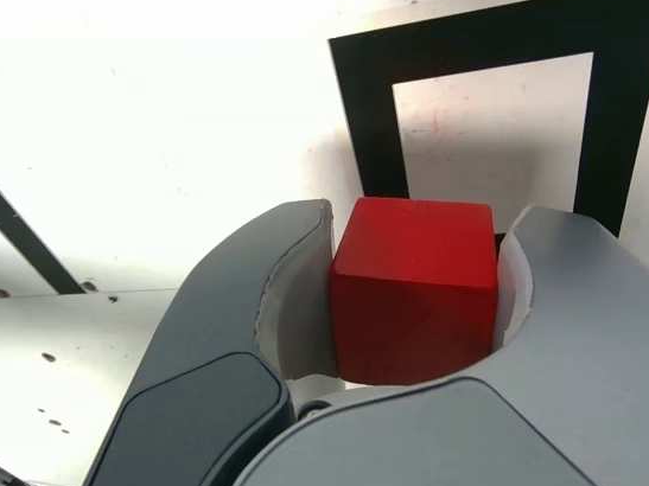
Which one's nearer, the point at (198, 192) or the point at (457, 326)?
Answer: That would be the point at (457, 326).
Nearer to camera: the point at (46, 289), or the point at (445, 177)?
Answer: The point at (445, 177) is closest.
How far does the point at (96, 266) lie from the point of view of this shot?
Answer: The depth is 24.5 centimeters.
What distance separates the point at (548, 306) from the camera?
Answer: About 7.3 centimeters.
